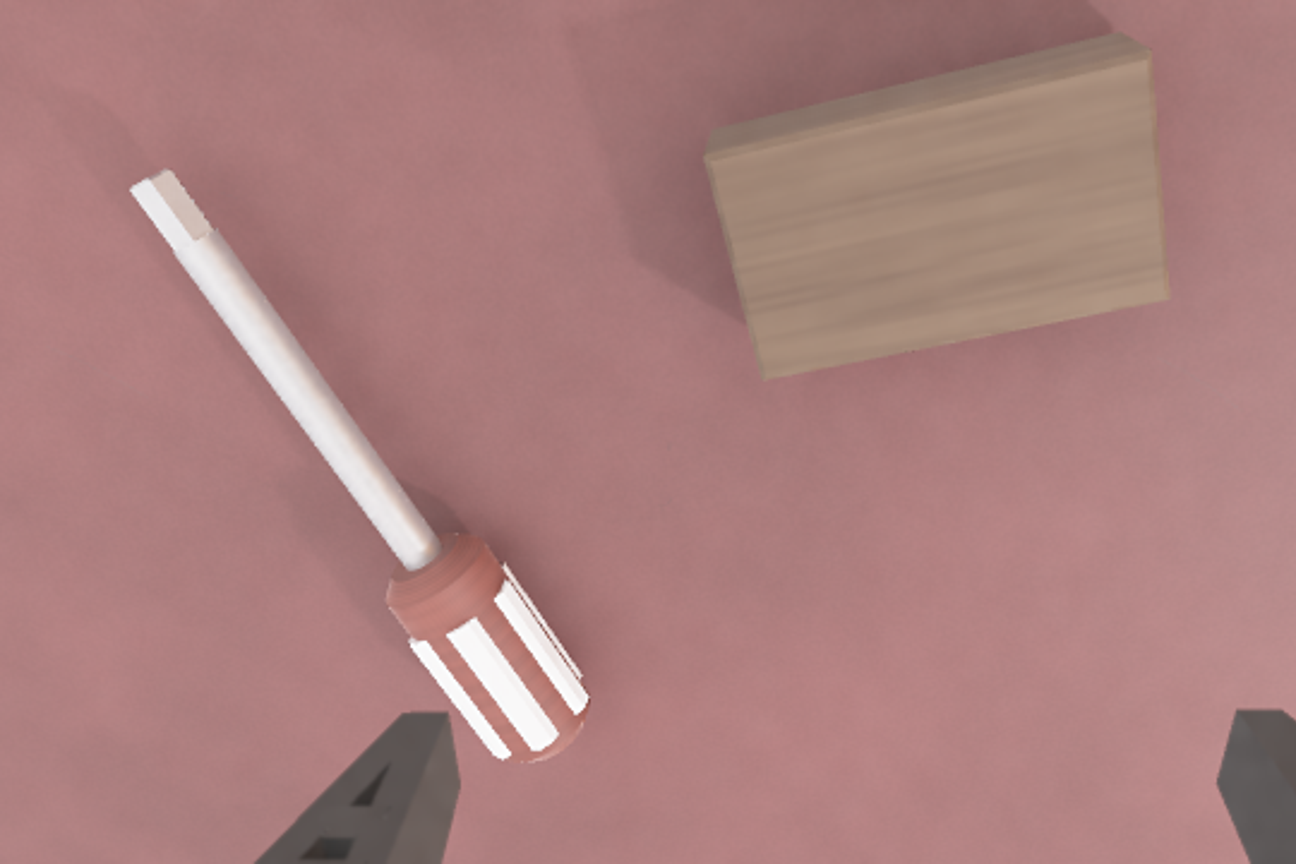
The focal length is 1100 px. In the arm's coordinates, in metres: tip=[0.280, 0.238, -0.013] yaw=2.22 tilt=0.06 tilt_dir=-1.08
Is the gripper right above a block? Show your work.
Block: pixel (946, 207)
Spot straight below the gripper: (830, 420)
Gap right in the image ≈ 0.014 m
Gap up in the image ≈ 0.040 m
Image right, in the arm's axes = (cos(yaw), sin(yaw)) = (cos(2.22), sin(2.22)) = (-0.605, 0.797)
Image up, in the arm's axes = (-sin(yaw), cos(yaw)) = (-0.797, -0.605)
Move = gap right × image right + gap up × image up = 0.014 × (-0.605, 0.797) + 0.040 × (-0.797, -0.605) = (-0.040, -0.013) m
Target = tip + move = (0.280, 0.238) + (-0.040, -0.013) = (0.240, 0.225) m
Distance to move = √((-0.040)² + (-0.013)²) = 0.042 m
Lined up (within 0.02 m)? 0.042 ≥ 0.02, so no
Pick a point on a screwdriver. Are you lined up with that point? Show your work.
Screwdriver: pixel (435, 574)
Spot straight below the gripper: (830, 420)
Gap right in the image ≈ -0.063 m
Gap up in the image ≈ -0.021 m
Image right, in the arm's axes = (cos(yaw), sin(yaw)) = (cos(2.22), sin(2.22)) = (-0.605, 0.797)
Image up, in the arm's axes = (-sin(yaw), cos(yaw)) = (-0.797, -0.605)
Move = gap right × image right + gap up × image up = -0.063 × (-0.605, 0.797) + (-0.021) × (-0.797, -0.605) = (0.055, -0.038) m
Target = tip + move = (0.280, 0.238) + (0.055, -0.038) = (0.335, 0.200) m
Distance to move = √(0.055² + (-0.038)²) = 0.067 m
Lined up (within 0.02 m)? 0.067 ≥ 0.02, so no
